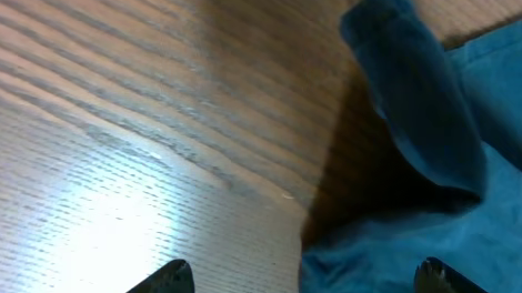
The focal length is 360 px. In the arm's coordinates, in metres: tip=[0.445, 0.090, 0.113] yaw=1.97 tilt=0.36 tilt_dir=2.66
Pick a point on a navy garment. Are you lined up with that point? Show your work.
Navy garment: pixel (498, 109)
Spot straight below the gripper: (244, 161)
Gap right in the image: about 0.177 m
Gap up in the image: about 0.028 m
Image right, in the arm's axes = (cos(yaw), sin(yaw)) = (cos(1.97), sin(1.97)) = (-0.389, 0.921)
Image up, in the arm's axes = (-sin(yaw), cos(yaw)) = (-0.921, -0.389)
Move = gap right * image right + gap up * image up = 0.177 * (-0.389, 0.921) + 0.028 * (-0.921, -0.389) = (-0.095, 0.152) m
Goal = tip + move = (0.445, 0.090) + (-0.095, 0.152) = (0.350, 0.242) m
Distance to move = sqrt((-0.095)^2 + 0.152^2) = 0.179 m
Lined up (within 0.02 m)? 0.179 >= 0.02, so no
